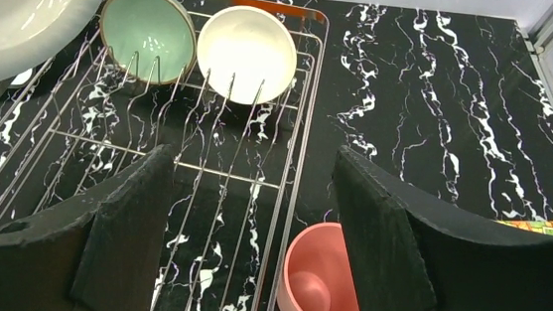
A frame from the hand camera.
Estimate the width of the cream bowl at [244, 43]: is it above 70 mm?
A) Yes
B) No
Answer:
A) Yes
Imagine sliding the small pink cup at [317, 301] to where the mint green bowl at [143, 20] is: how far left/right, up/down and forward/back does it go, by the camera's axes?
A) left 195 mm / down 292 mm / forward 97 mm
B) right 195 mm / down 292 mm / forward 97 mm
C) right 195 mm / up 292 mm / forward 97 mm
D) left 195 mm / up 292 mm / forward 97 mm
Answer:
D) left 195 mm / up 292 mm / forward 97 mm
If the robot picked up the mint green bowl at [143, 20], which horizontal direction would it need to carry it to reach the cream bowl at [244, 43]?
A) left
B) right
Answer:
B) right
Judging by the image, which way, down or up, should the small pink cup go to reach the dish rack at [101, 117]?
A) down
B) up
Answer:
B) up
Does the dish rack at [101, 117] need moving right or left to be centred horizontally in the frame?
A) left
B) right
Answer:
B) right
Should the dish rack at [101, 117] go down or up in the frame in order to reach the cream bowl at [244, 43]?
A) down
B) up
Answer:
B) up
